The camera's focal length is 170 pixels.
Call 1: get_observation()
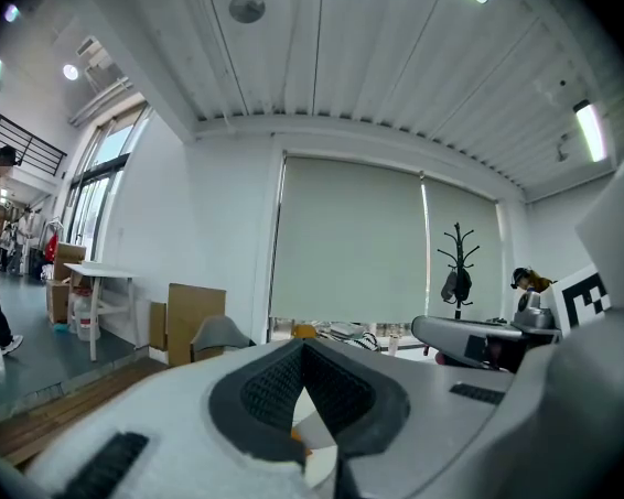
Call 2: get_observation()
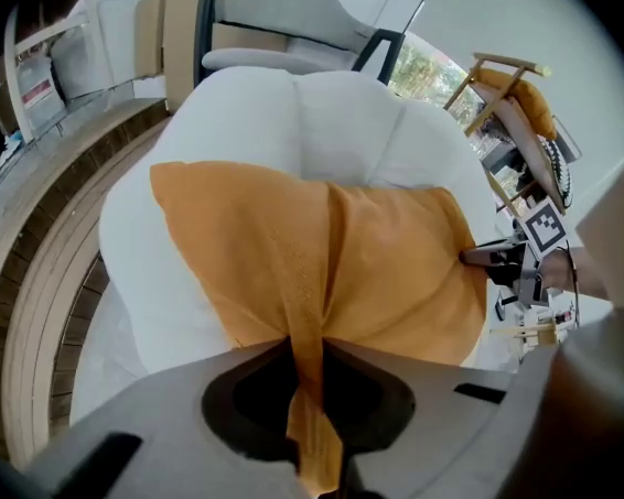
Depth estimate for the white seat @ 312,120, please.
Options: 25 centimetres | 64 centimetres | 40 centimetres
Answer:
25 centimetres
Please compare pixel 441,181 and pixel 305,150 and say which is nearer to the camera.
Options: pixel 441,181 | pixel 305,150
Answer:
pixel 305,150
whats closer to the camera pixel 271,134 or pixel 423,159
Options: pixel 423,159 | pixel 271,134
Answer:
pixel 271,134
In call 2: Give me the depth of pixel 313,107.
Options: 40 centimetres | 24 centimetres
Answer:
24 centimetres
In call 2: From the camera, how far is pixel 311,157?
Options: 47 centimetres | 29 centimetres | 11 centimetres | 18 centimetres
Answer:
29 centimetres
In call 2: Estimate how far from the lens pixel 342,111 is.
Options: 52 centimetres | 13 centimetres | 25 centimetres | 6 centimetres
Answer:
25 centimetres
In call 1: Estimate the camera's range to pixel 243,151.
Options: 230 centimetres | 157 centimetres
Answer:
157 centimetres
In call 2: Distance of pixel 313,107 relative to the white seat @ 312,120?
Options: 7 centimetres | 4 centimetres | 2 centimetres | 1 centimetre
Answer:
2 centimetres
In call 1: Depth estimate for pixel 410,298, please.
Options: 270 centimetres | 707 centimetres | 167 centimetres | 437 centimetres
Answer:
167 centimetres
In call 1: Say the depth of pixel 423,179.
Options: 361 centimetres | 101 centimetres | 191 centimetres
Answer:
191 centimetres
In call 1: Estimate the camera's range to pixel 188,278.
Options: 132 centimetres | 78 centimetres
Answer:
132 centimetres
